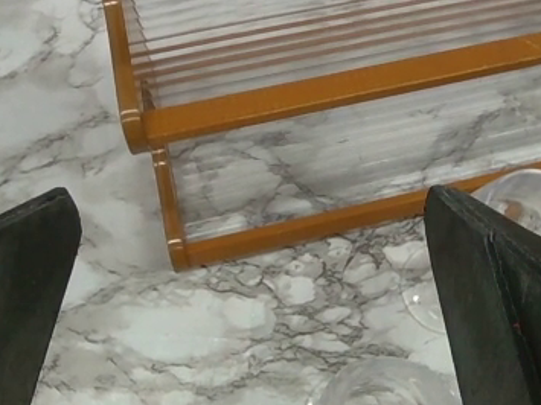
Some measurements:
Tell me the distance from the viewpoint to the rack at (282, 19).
roughly 563 millimetres
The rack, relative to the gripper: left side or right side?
right
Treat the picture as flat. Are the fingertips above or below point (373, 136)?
below
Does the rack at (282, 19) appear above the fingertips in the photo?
yes
